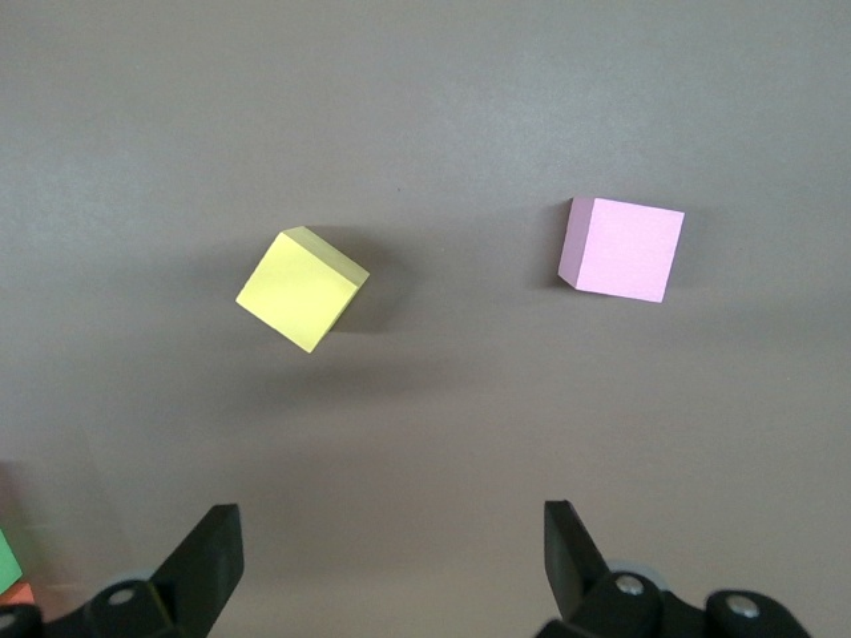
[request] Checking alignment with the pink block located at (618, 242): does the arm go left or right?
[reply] right
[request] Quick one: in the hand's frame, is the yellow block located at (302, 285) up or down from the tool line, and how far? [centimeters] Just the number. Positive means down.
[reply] -6.2
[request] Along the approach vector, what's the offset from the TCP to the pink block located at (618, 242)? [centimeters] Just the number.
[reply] 17.8
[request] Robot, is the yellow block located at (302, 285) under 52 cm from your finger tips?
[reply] yes
